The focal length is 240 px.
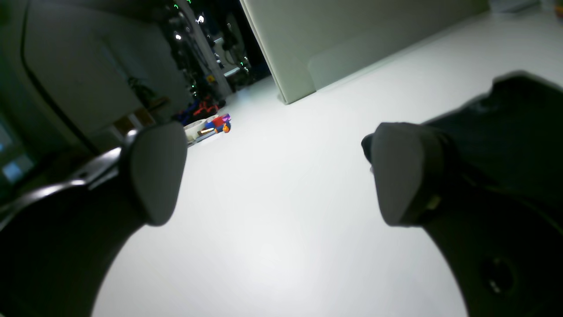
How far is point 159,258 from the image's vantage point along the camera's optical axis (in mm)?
367

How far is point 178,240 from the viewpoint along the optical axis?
383 mm

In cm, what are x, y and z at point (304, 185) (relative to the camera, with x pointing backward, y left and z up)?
(-34.4, -2.6, -3.5)

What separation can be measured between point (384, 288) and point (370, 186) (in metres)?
0.12

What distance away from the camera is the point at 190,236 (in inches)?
14.86

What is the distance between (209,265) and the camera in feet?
0.98

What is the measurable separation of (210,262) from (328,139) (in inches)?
10.71

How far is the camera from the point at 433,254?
0.614 feet

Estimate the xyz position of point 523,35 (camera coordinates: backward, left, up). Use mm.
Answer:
(-421, -428, 226)

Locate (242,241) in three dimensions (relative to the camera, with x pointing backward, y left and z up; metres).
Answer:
(-0.308, 0.057, -0.103)

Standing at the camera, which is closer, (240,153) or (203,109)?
(240,153)

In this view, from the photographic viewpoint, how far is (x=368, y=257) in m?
0.21

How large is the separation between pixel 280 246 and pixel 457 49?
1.822 feet

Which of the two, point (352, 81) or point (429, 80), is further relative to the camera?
point (352, 81)

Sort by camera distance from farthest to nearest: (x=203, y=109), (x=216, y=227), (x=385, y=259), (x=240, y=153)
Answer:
(x=203, y=109) → (x=240, y=153) → (x=216, y=227) → (x=385, y=259)

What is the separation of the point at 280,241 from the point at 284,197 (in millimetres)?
79

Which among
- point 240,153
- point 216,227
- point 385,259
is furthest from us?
point 240,153

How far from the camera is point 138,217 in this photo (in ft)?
0.23

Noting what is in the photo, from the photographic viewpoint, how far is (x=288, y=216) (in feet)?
1.00

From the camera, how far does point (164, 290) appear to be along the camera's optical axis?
301 mm

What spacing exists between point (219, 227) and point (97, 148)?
3013 millimetres

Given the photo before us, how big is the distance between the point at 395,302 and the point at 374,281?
21 mm

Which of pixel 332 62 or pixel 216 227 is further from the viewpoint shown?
pixel 332 62
